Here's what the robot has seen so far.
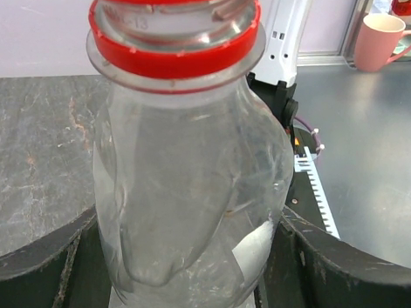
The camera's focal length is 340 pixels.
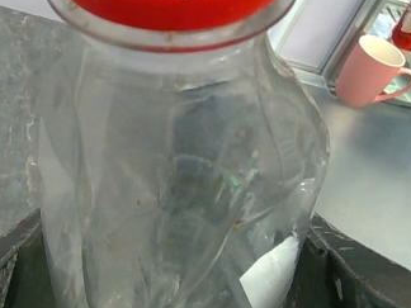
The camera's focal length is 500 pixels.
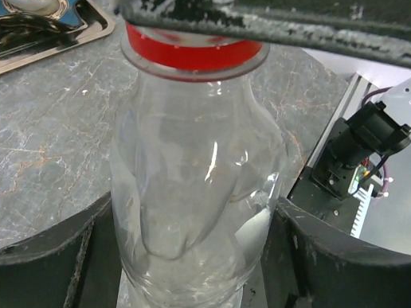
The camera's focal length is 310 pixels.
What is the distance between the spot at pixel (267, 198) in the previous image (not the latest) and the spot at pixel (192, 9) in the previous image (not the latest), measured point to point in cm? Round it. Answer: 4
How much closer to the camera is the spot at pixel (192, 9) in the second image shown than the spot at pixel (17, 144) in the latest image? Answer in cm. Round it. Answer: 33
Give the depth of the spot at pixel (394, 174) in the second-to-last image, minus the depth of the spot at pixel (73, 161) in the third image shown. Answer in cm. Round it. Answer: 37
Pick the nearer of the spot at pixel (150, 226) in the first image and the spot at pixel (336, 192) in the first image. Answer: spot at pixel (150, 226) in the first image
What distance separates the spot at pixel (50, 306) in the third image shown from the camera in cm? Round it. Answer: 7
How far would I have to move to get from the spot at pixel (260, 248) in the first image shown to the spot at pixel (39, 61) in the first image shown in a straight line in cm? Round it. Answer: 85
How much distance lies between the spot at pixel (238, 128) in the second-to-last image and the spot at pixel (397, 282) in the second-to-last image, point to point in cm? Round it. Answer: 4
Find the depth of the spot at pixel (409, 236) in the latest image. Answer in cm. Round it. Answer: 55
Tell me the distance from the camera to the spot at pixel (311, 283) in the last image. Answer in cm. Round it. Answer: 8
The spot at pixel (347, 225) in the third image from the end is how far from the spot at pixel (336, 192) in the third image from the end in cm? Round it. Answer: 6
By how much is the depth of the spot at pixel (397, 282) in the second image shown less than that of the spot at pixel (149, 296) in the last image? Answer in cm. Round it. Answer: 2
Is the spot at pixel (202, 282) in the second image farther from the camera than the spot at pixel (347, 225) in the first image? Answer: nope
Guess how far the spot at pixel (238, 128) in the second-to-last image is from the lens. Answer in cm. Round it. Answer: 8
